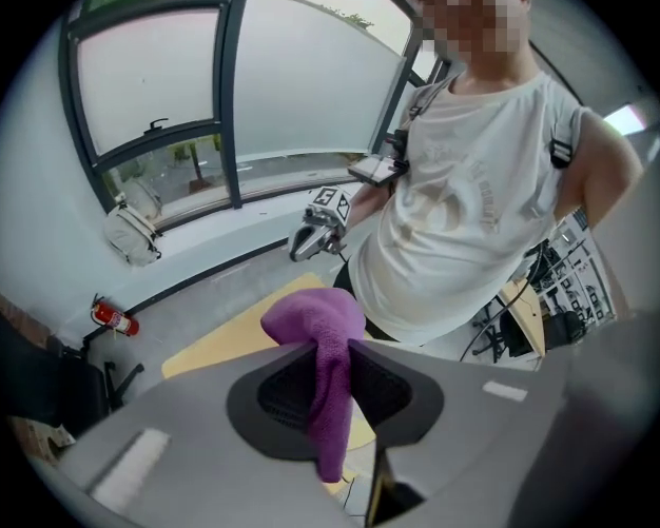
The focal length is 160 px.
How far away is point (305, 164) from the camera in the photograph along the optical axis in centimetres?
149.1

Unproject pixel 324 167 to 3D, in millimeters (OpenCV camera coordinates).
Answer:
(-71, -1204, 1781)

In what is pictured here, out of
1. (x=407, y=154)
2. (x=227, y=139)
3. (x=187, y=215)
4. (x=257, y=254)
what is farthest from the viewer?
(x=257, y=254)

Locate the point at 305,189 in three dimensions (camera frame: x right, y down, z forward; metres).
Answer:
(-0.269, -0.813, 1.613)

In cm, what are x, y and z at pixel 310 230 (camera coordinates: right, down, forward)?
(-4.7, -8.1, 37.4)

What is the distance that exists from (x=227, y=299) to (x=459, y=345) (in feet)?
8.04

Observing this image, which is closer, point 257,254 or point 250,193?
point 250,193

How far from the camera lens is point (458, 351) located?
1396mm

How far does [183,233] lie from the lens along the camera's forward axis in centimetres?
93.3

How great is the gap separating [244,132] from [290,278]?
1234mm

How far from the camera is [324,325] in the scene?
0.11 meters

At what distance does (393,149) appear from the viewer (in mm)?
318

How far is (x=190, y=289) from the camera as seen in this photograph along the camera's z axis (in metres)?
1.08

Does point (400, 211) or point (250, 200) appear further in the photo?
point (250, 200)

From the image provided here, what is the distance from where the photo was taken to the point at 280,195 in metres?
1.46

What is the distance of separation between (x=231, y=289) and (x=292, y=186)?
3.767 ft

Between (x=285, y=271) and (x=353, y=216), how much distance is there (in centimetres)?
114.1

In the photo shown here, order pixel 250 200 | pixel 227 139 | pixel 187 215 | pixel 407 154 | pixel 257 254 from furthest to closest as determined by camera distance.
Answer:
pixel 257 254
pixel 250 200
pixel 187 215
pixel 227 139
pixel 407 154

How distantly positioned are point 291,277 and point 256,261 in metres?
0.37

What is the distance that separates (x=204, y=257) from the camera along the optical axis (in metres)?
1.04

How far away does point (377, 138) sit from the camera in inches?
62.27

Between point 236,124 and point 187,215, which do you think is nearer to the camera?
point 236,124

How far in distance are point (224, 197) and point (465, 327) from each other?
9.915 ft
